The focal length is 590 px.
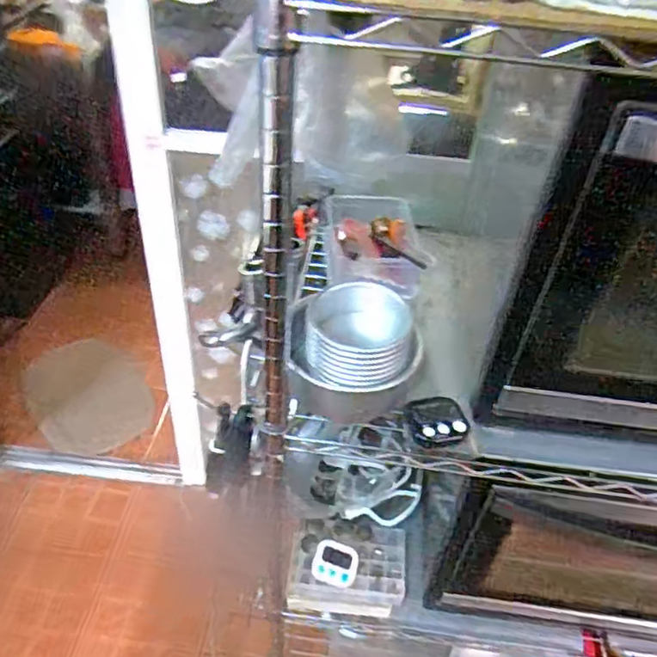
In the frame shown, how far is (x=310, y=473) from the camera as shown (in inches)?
41.36

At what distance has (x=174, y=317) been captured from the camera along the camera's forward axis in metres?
1.399

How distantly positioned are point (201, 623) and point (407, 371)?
1187 mm

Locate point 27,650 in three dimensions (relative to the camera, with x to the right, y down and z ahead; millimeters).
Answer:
(-780, 833, 1537)

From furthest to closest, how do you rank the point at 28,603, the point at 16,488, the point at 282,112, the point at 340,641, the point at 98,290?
the point at 98,290 > the point at 16,488 > the point at 28,603 > the point at 340,641 > the point at 282,112

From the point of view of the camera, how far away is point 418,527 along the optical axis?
1031 mm

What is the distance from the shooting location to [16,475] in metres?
1.818

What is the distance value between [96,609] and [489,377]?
1.435 metres

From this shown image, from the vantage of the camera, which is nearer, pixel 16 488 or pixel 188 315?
pixel 188 315

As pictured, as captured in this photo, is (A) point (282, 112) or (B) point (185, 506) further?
(B) point (185, 506)

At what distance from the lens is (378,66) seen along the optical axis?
0.785 m

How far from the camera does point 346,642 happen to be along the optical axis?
1.345m

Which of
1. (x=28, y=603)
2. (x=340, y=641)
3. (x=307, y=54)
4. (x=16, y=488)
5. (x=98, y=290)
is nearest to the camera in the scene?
(x=307, y=54)

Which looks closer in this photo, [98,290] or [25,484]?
[25,484]

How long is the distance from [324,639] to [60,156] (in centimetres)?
203.4

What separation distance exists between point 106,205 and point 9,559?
4.962 feet

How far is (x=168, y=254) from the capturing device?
128.6 centimetres

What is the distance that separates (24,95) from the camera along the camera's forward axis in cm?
217.9

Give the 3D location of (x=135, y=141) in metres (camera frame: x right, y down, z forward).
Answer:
(-0.361, -0.349, 1.110)

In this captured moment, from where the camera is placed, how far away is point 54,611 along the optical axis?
1.599 metres

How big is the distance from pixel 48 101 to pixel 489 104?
6.244 ft

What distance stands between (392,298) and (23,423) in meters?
1.677

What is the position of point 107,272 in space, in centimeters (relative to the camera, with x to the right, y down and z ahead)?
(-99.2, -25.3, 267.2)
